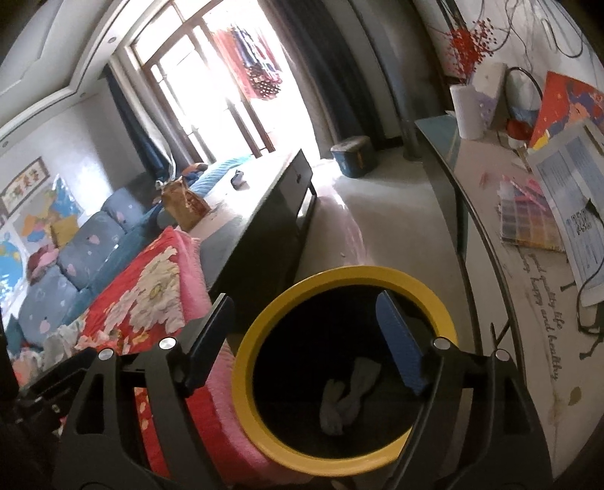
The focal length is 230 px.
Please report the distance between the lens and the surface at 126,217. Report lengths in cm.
230 cm
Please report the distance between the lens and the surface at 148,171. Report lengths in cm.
234 cm
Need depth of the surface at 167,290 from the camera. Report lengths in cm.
37 cm
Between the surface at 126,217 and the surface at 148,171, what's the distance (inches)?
25 in
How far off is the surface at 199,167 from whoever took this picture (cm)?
238 cm
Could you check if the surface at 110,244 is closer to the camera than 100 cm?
no
